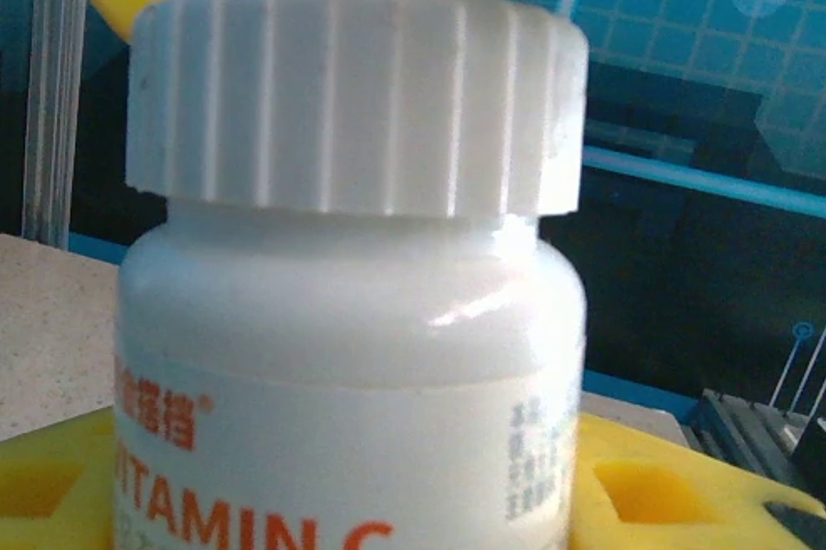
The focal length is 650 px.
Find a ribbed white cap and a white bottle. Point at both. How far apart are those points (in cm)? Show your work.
Ribbed white cap: pixel (348, 99), depth ≈ 4.2 cm
White bottle: pixel (351, 321), depth ≈ 4.3 cm
Difference across the image ≈ 1.5 cm
Depth difference = 4.3 - 4.2 = 0.1 cm
Distance = √(difference across the image² + depth difference²) = √(1.5² + 0.1²) = 1.5 cm
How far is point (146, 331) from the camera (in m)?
0.05
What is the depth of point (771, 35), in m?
0.56
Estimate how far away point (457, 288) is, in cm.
4.6
